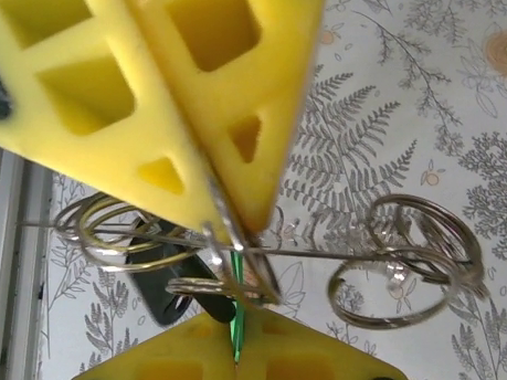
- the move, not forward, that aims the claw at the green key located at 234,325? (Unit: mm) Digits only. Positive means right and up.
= [+0, +11]
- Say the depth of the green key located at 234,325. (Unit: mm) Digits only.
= 81
